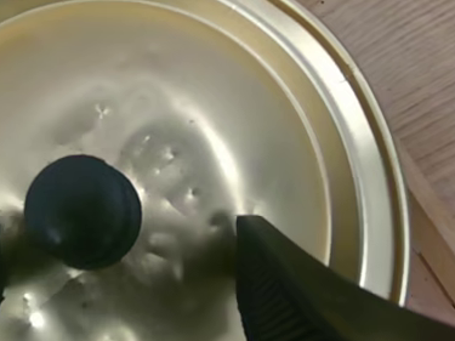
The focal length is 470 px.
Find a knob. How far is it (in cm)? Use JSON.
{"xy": [83, 210], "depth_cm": 10.4}
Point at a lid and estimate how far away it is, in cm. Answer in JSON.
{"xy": [136, 60], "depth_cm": 14.2}
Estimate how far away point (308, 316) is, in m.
0.07
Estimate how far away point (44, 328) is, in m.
0.12
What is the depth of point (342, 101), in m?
0.14
